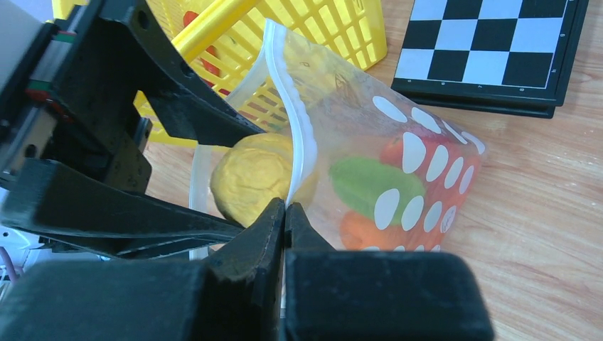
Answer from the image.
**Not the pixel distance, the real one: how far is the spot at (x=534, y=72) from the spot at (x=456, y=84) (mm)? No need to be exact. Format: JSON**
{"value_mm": 67}

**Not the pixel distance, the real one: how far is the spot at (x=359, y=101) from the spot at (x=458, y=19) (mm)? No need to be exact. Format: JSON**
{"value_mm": 229}

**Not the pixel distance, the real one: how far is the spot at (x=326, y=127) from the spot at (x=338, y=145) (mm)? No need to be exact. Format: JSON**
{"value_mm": 12}

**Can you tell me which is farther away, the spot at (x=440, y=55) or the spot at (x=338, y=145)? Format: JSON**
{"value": "spot at (x=440, y=55)"}

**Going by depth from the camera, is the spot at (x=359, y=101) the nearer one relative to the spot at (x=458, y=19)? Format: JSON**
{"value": true}

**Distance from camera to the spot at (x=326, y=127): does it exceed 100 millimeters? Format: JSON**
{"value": true}

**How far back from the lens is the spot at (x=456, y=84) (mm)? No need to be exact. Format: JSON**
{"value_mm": 319}

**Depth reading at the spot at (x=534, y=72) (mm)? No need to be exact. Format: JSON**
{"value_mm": 289}

